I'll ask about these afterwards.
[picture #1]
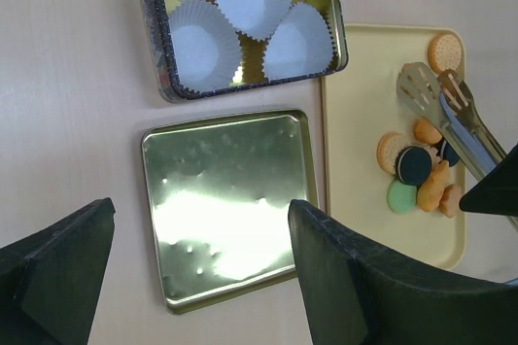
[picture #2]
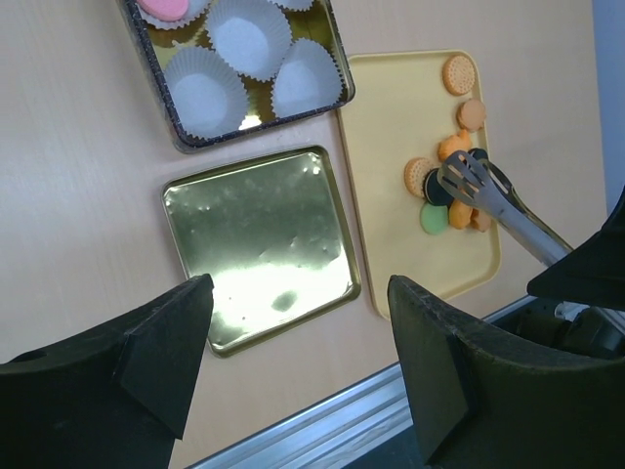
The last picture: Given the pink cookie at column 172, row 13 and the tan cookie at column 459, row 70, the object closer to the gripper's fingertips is the pink cookie.
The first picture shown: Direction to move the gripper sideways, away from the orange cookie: left.
